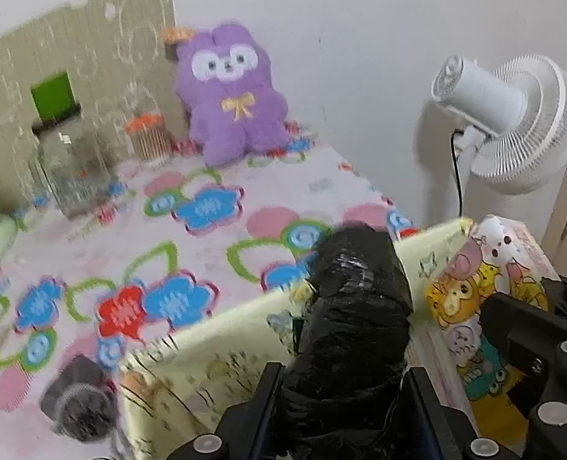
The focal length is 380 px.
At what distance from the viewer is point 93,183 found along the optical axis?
448mm

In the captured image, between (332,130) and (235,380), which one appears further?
(332,130)

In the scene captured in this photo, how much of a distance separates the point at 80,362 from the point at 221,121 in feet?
1.103

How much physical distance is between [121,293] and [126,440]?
5.85 inches

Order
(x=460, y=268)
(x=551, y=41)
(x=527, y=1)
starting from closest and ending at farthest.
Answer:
(x=460, y=268) < (x=527, y=1) < (x=551, y=41)

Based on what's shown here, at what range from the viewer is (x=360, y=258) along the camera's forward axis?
9.1cm

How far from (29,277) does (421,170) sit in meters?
0.786

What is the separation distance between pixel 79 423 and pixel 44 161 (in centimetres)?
34.9

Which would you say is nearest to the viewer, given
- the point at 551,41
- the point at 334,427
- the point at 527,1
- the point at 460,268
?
the point at 334,427

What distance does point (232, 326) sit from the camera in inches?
6.26

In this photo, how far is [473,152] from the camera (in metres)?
0.623

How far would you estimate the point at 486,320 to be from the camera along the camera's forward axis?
4.34 inches

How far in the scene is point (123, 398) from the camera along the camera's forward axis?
0.431ft

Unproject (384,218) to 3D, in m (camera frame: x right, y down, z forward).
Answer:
(0.098, -0.013, 0.361)

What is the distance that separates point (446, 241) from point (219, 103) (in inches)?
14.55

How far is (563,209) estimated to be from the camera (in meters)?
0.986

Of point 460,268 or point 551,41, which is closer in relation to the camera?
point 460,268

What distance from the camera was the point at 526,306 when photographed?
0.306ft

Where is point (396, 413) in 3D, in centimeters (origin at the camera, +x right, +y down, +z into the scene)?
(2.8, 4.7, 8.5)

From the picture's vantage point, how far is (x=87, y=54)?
47.0 cm

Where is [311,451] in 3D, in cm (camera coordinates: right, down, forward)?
(0.5, 5.5, 8.2)

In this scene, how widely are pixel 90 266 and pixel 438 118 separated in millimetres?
718

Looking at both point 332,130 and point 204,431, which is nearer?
point 204,431
